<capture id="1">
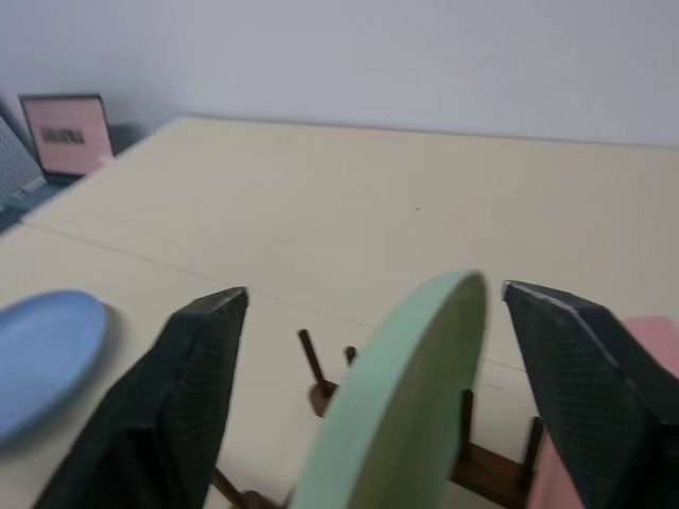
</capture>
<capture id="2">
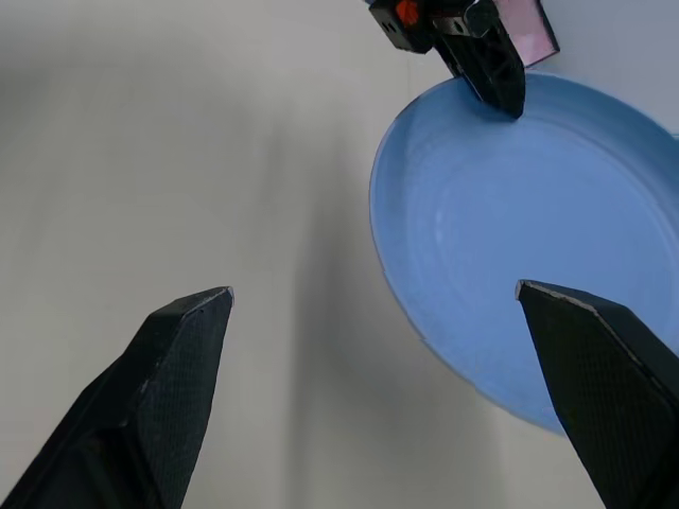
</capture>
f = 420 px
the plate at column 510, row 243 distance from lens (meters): 0.202
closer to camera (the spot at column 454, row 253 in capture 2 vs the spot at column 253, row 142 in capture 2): spot at column 454, row 253 in capture 2
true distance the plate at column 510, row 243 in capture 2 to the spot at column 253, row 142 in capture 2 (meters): 0.217
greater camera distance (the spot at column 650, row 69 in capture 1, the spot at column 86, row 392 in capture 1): spot at column 650, row 69 in capture 1
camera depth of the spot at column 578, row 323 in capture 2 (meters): 0.077
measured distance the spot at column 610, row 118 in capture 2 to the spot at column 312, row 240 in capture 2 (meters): 0.197
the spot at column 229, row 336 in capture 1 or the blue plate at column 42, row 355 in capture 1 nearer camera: spot at column 229, row 336 in capture 1
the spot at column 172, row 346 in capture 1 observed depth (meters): 0.070
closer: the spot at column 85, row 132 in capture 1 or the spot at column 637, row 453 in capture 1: spot at column 637, row 453 in capture 1
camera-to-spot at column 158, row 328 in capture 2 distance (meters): 0.073
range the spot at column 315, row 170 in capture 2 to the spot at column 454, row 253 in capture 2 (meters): 0.188
